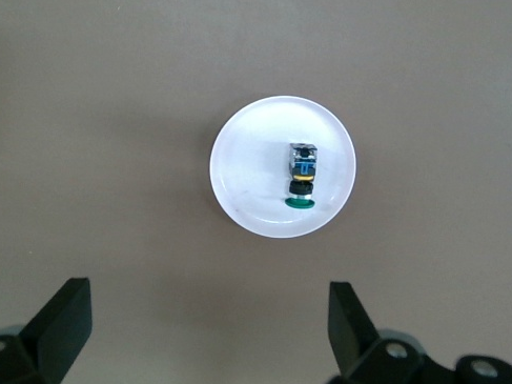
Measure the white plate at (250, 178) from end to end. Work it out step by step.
Real size ≈ 18.5 cm
Edges: (250, 231), (314, 103)
Apparent size = √((314 - 250)² + (231 - 103)²) = 143 px
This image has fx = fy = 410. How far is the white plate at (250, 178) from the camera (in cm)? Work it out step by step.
Distance from the camera = focal length · real size / apparent size = 410 · 18.5 / 143 = 53.0 cm
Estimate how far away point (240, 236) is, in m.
0.554
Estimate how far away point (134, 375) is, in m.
0.592
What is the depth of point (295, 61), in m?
0.512
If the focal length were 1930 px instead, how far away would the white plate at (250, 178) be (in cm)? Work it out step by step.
Distance from the camera = focal length · real size / apparent size = 1930 · 18.5 / 143 = 249.7 cm
